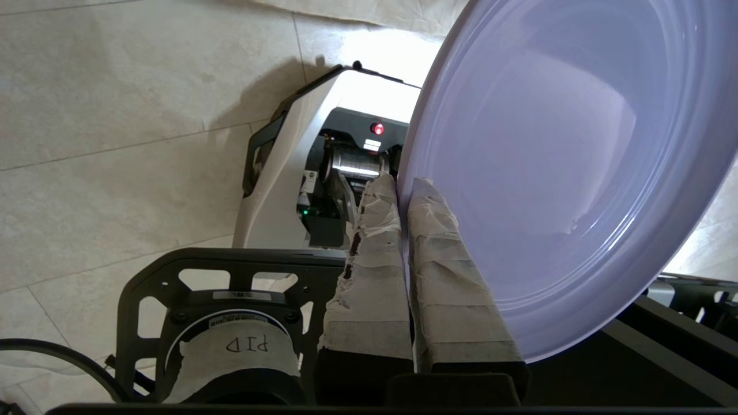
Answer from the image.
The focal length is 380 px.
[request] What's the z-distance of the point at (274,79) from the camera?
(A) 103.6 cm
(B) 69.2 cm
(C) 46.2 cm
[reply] (A)
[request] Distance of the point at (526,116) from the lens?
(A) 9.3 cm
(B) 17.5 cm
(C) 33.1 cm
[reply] (B)
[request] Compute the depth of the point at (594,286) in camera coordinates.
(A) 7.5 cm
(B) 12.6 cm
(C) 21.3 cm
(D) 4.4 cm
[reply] (C)
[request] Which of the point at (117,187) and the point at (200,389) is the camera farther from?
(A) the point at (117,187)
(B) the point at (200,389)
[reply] (A)
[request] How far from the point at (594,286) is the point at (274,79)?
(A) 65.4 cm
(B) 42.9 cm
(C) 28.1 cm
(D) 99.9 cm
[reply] (D)
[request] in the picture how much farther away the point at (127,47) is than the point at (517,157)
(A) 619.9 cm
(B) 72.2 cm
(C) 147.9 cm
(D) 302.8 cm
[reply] (B)
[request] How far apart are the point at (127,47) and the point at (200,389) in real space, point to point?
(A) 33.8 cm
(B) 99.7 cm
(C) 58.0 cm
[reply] (B)
